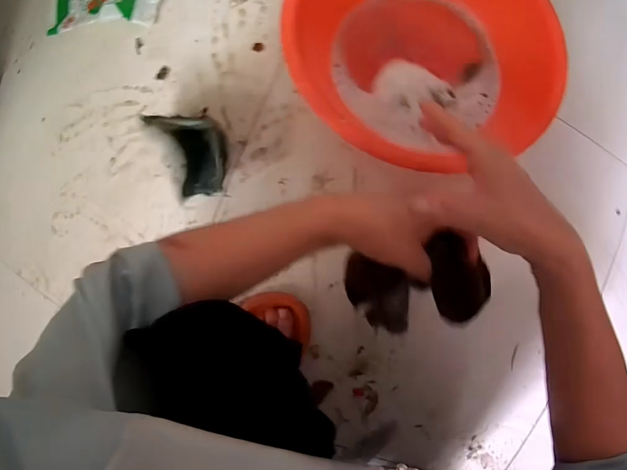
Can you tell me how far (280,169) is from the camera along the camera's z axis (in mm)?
504

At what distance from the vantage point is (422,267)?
29.9cm

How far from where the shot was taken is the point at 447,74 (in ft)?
1.607

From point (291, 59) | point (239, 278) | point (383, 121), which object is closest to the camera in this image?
point (239, 278)

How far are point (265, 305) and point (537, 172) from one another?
17.59 inches

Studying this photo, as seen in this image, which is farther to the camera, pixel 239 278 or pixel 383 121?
pixel 383 121

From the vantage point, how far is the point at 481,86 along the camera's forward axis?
0.465m

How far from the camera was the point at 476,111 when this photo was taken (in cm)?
46.6

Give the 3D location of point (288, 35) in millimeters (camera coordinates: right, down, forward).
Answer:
(-30, -216, 373)

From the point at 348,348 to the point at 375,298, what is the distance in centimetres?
17.1

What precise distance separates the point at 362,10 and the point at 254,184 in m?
0.303

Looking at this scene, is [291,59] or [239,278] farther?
[291,59]

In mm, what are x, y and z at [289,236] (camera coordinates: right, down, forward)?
(-17, 1, 273)

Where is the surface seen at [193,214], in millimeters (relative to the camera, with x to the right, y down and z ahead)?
(-171, -29, 526)

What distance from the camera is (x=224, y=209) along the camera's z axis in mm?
519

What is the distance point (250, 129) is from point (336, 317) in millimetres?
282

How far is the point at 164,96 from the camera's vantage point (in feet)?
1.674

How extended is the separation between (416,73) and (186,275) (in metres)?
0.392

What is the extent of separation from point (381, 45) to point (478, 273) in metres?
0.365

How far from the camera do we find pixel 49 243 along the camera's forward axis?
543mm

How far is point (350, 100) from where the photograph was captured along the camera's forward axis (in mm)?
481

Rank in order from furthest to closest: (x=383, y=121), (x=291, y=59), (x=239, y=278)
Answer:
1. (x=383, y=121)
2. (x=291, y=59)
3. (x=239, y=278)
